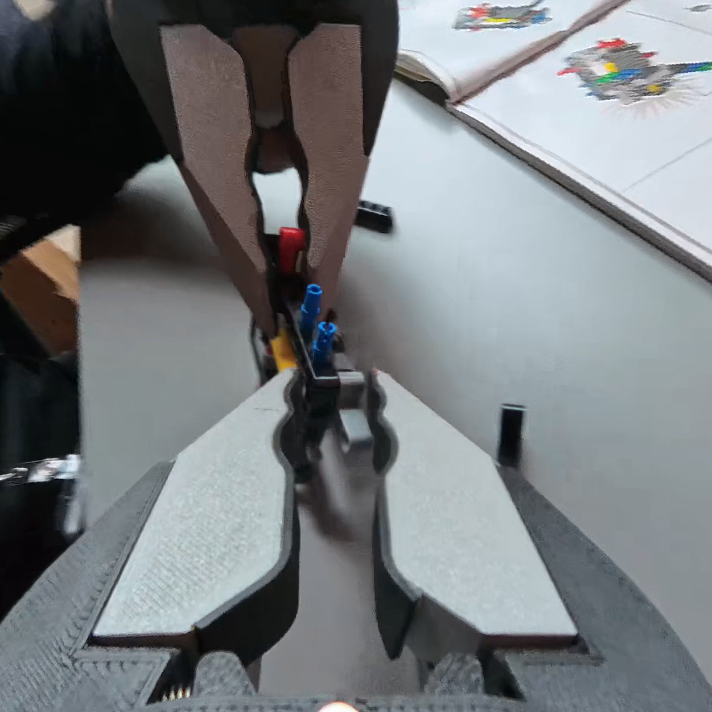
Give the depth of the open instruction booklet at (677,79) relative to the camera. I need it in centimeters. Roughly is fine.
27cm.
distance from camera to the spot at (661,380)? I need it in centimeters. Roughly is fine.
18cm.
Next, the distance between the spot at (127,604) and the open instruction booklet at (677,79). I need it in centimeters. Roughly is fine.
33cm.
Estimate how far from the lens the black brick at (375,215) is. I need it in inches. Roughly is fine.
11in.
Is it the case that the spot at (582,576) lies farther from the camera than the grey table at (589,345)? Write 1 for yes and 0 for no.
0
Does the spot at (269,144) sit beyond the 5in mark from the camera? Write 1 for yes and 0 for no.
1
